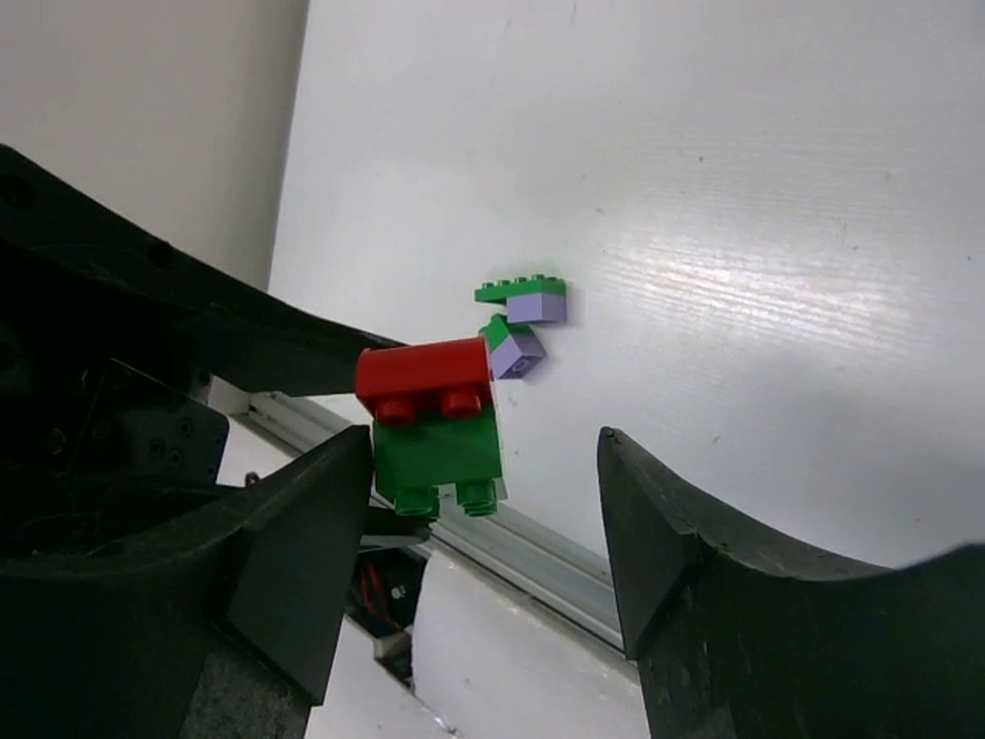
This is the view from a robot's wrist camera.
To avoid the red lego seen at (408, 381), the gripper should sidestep right.
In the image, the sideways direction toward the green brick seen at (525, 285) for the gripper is right.
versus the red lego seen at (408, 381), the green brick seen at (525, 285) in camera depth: farther
